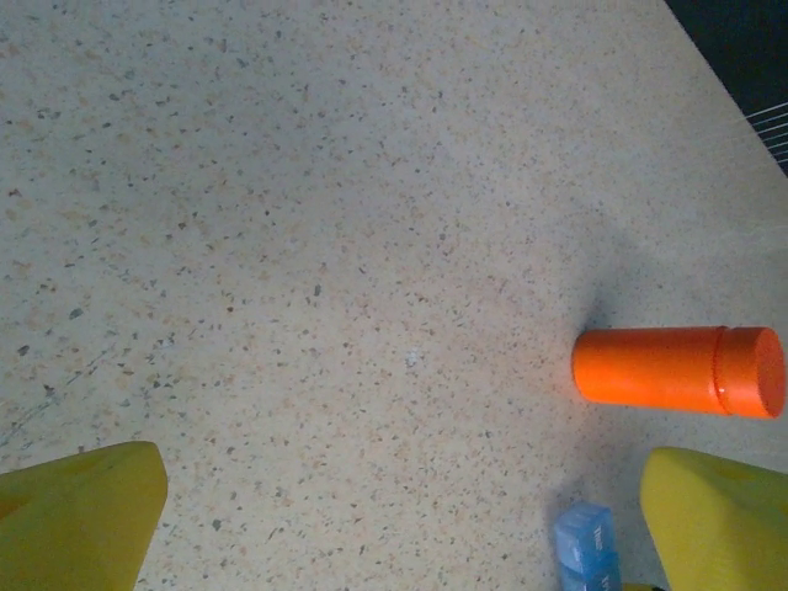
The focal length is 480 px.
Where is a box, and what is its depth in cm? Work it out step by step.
Pixel: (586, 552)
Endpoints: (555, 551), (614, 545)
Size in pixels = sqrt((614 - 555)**2 + (551 - 545)**2) = 59 px
Real size ~ 3.9 cm
Depth = focal length * real size / size in pixels = 480 * 3.9 / 59 = 31.7 cm
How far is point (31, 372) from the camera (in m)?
0.159
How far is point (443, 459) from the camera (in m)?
0.261
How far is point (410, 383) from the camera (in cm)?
25.1
